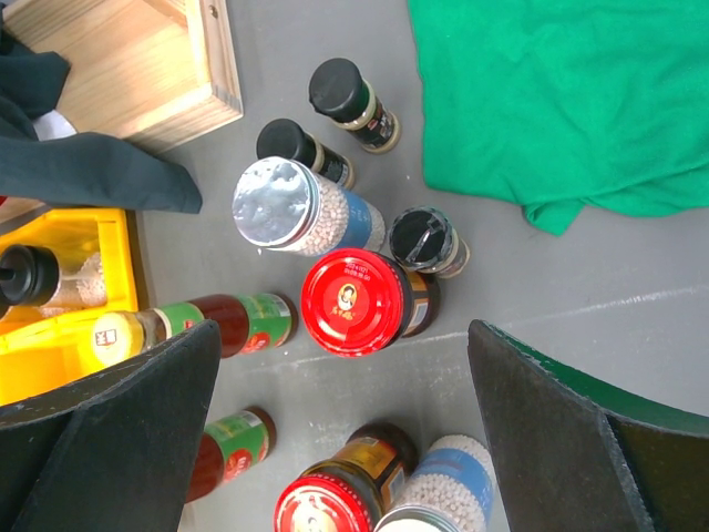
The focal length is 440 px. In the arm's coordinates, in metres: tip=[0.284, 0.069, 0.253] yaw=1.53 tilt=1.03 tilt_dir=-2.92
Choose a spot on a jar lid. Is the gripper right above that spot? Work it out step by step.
Jar lid: at (352, 290)
Going straight down, the gripper lands at: (457, 321)
Offset right in the picture: about -0.040 m
Offset up in the picture: about 0.019 m
Picture right, in the arm's axes = (cos(yaw), sin(yaw)) = (cos(1.53), sin(1.53)) = (0.041, 0.999)
Picture up, in the arm's axes = (-sin(yaw), cos(yaw)) = (-0.999, 0.041)
Move = offset right * picture right + offset up * picture up = -0.040 * (0.041, 0.999) + 0.019 * (-0.999, 0.041) = (-0.021, -0.039) m
New position = tip + move = (0.284, 0.069) + (-0.021, -0.039) = (0.263, 0.030) m
Length of the move = sqrt((-0.021)^2 + (-0.039)^2) = 0.044 m
Lined up (within 0.02 m)? 0.044 >= 0.02, so no
